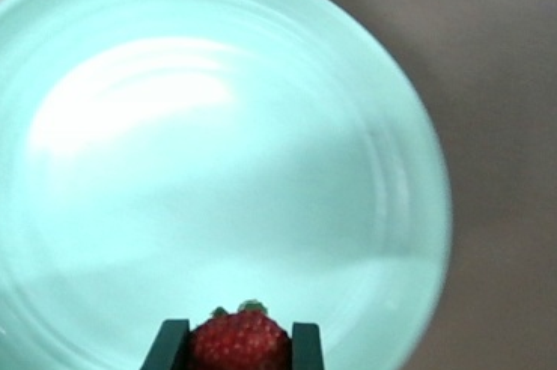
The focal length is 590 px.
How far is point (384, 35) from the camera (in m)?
0.219
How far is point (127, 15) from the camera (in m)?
0.206
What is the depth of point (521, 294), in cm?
24.5
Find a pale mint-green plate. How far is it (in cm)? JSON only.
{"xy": [161, 134], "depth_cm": 22.3}
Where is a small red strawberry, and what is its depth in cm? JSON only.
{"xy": [238, 367], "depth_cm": 13.9}
